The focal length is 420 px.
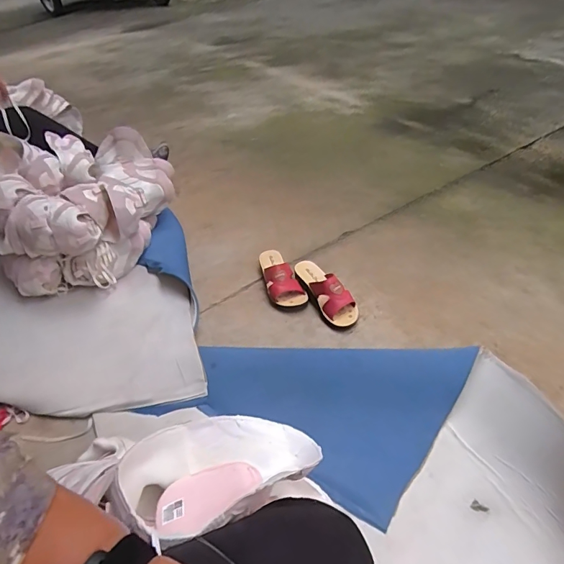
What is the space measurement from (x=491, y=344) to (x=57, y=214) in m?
1.048

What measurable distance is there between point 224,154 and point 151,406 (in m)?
1.127

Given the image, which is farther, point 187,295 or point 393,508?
point 187,295

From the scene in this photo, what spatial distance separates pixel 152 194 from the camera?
119.2cm

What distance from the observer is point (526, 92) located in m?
1.897

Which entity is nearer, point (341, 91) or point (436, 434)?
point (436, 434)

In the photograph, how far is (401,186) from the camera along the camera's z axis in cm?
140.4

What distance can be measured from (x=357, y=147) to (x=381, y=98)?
0.479 metres

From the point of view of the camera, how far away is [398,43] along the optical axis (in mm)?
2377

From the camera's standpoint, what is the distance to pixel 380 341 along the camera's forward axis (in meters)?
0.960

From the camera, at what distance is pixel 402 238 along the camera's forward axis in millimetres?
1235

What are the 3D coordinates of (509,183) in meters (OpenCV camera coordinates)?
(0.737, -0.318, 1.376)

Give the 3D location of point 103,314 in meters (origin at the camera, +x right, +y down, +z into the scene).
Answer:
(-0.470, 0.085, 1.122)

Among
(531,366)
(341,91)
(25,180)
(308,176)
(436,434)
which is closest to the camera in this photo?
(436,434)

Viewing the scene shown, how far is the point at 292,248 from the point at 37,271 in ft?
2.206

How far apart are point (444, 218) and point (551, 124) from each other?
797 mm

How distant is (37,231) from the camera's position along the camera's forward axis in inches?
39.29

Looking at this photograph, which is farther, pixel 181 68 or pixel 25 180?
pixel 181 68

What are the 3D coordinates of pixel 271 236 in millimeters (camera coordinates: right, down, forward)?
(-32, -140, 1303)

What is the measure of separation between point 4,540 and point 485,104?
2142 millimetres

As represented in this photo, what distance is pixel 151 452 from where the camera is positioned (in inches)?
19.60

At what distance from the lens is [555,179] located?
4.500 ft

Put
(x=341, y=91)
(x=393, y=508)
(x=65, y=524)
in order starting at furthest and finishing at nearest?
(x=341, y=91) > (x=393, y=508) > (x=65, y=524)
